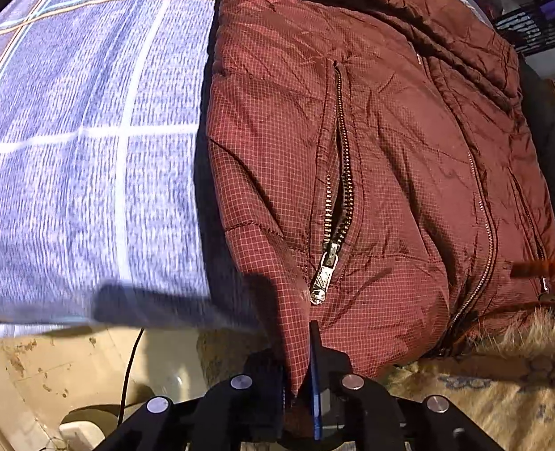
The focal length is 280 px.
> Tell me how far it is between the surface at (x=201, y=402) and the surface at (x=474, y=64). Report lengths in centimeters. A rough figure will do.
40 centimetres
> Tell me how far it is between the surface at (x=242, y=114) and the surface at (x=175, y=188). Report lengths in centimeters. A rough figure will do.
5 centimetres
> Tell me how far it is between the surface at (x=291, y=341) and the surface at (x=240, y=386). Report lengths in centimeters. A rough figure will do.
2 centimetres
